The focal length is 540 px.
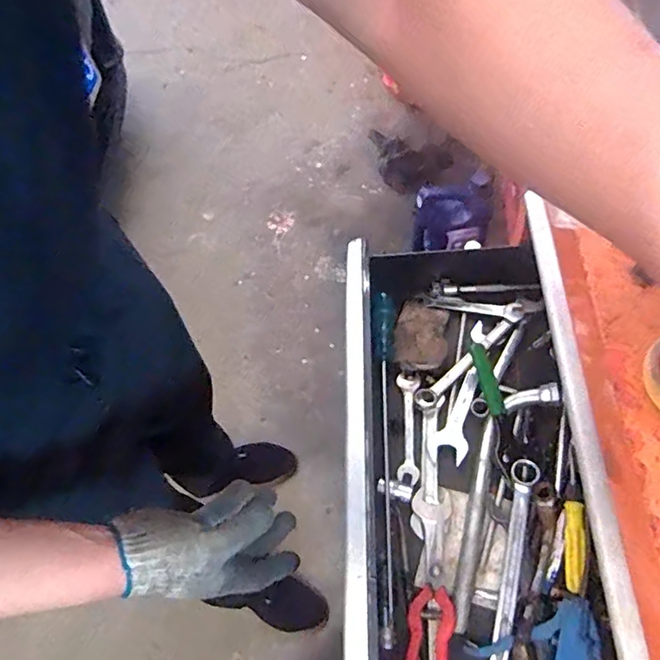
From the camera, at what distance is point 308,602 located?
121.0cm

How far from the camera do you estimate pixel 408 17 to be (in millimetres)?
290

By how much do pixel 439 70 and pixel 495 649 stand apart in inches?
19.51

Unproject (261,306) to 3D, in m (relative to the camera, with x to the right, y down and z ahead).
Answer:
(-0.221, -0.073, 1.766)

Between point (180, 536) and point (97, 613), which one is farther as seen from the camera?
point (97, 613)

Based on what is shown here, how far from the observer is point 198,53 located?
8.432ft

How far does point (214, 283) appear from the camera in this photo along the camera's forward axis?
185.3 centimetres

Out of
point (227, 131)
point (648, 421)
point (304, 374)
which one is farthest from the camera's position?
point (227, 131)

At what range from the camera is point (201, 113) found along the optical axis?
7.909 feet

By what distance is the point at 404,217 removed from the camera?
75.30 inches

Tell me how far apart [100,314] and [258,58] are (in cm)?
228.6

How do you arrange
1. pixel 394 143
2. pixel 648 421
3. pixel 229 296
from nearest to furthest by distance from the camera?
1. pixel 648 421
2. pixel 229 296
3. pixel 394 143

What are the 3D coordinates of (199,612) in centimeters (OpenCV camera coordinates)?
(-31.5, 68.6, 127.9)

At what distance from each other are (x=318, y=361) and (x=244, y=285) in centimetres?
40.9

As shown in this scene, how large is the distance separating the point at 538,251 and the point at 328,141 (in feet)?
5.731

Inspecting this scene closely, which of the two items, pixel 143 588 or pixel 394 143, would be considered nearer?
pixel 143 588

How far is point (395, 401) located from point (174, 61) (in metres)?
2.424

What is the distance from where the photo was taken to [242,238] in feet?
6.427

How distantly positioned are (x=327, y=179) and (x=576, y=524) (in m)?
1.766

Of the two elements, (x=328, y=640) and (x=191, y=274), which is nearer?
(x=328, y=640)

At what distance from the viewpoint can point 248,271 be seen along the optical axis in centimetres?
187.0

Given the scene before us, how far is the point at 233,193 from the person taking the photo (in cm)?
209.9

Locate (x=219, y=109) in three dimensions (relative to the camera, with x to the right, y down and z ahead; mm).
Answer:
(-470, -943, 2413)
